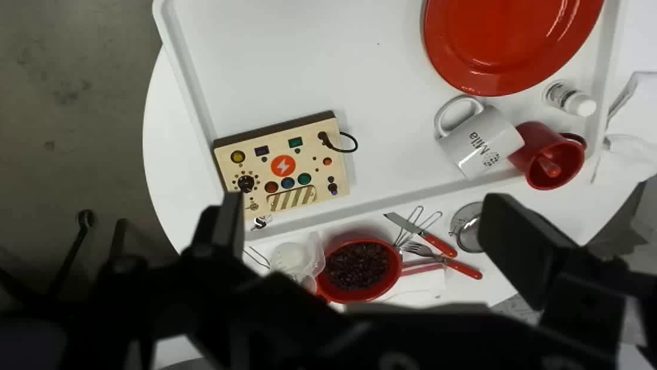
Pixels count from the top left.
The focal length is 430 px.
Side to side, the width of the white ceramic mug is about 9.7 cm.
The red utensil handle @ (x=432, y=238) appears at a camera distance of 83.7 cm.
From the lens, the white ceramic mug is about 65.0 cm away.
